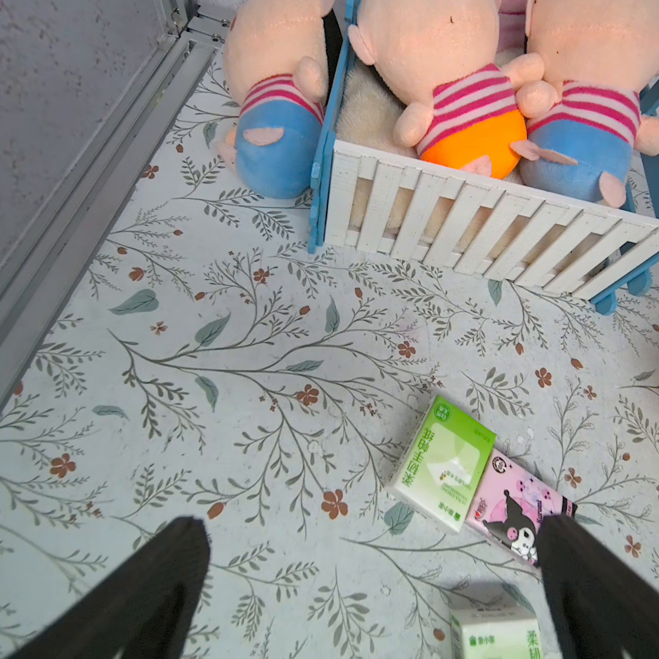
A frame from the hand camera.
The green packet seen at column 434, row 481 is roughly 54 mm across.
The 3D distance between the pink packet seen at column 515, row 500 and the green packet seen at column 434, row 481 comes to 60 mm.
